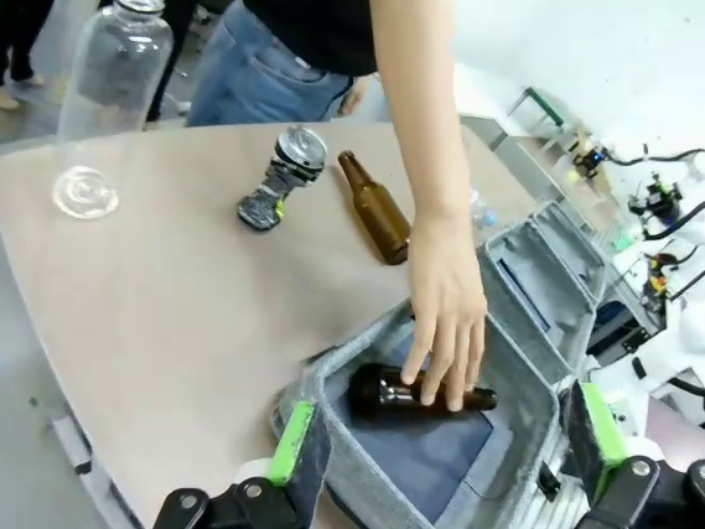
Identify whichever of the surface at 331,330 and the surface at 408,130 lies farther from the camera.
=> surface at 331,330
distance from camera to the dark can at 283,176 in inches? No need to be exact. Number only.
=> 18
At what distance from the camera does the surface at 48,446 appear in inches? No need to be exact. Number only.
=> 35
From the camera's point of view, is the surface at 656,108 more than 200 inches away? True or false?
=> False.
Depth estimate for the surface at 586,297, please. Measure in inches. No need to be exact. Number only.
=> 29
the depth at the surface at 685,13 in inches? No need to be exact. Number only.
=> 84
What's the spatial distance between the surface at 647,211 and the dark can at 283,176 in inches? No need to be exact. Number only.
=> 37
